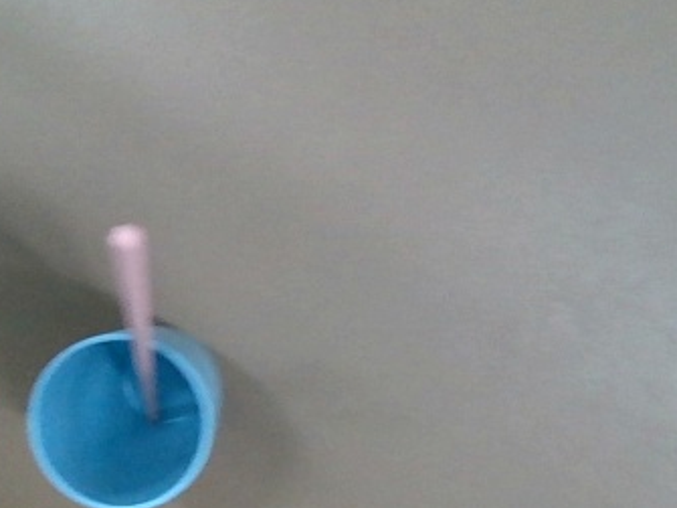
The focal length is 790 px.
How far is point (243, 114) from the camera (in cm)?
41.4
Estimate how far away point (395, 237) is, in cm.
42.4
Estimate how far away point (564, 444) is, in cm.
44.0
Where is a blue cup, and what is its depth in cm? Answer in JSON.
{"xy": [116, 462], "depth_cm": 38.6}
